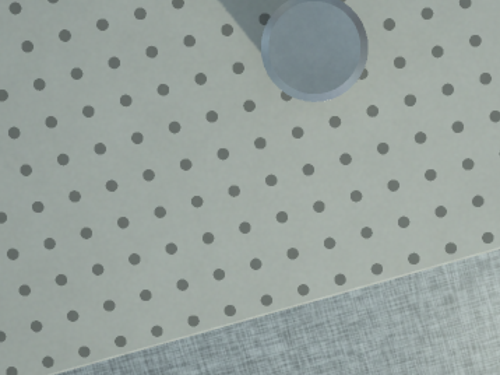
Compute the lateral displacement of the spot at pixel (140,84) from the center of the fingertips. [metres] left 0.109 m
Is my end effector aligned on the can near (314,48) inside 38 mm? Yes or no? yes
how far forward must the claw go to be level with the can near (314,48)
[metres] 0.253 m
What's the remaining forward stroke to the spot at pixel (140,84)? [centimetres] 37.5 cm
